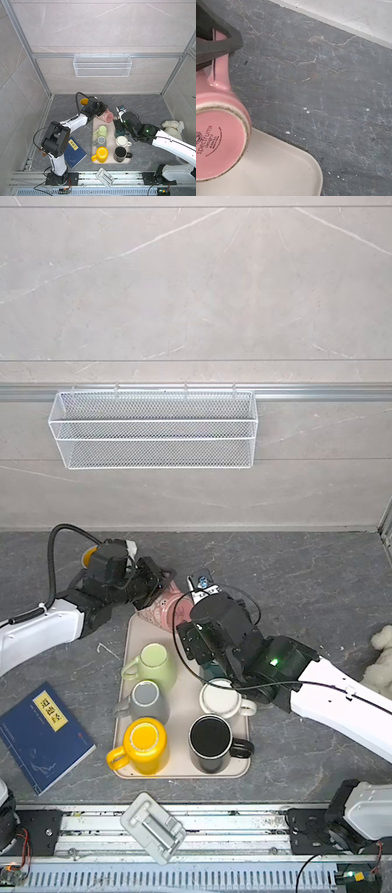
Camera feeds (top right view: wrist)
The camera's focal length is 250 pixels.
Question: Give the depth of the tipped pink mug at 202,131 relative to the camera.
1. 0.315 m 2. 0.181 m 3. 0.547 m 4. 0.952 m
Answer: 2

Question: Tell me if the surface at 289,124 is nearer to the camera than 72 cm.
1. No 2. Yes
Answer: 2

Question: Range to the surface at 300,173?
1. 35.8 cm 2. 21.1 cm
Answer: 1

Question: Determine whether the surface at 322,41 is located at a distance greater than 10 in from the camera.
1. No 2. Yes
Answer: 2

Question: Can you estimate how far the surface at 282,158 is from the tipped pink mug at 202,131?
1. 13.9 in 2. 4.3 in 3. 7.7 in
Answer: 3

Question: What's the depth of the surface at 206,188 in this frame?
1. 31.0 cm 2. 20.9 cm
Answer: 1

